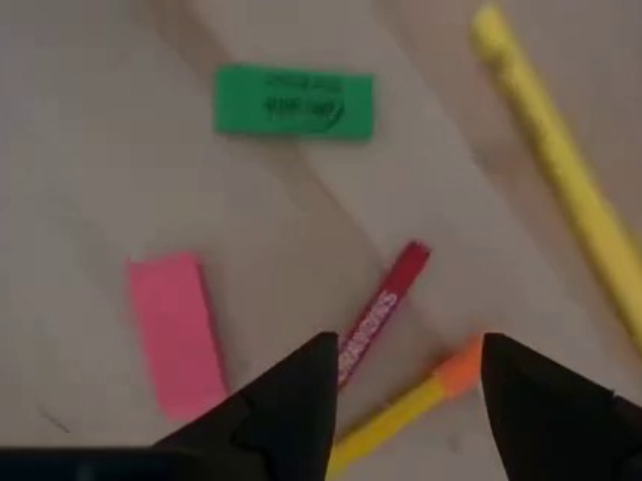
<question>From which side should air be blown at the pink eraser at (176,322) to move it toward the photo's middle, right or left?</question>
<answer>left</answer>
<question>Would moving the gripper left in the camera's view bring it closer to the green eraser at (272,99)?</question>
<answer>yes</answer>
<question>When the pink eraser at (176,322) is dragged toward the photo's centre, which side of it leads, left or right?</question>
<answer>right</answer>
